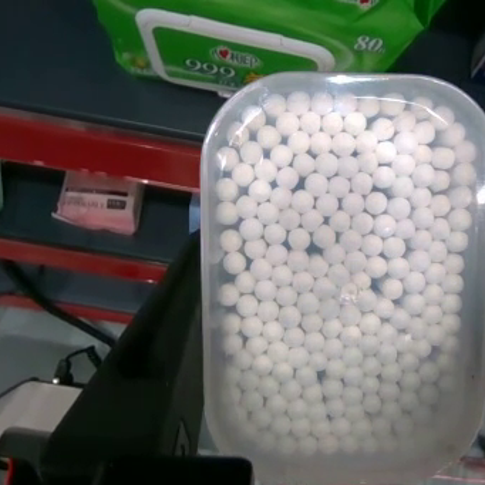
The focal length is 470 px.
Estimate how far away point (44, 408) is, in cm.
96.3
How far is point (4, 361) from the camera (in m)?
1.260
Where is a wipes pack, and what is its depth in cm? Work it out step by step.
Pixel: (199, 43)
Edges: (114, 46), (406, 46)
Apparent size = 406 - 114 = 292 px
Actual size ≈ 18.6 cm
Distance = focal length * actual size / apparent size = 470 * 18.6 / 292 = 29.9 cm
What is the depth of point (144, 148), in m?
0.335
